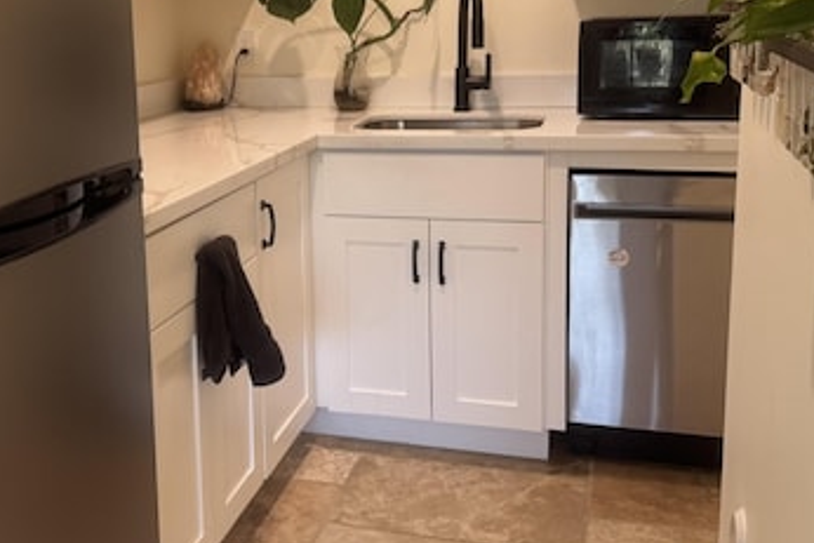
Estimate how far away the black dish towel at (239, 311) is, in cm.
212.7
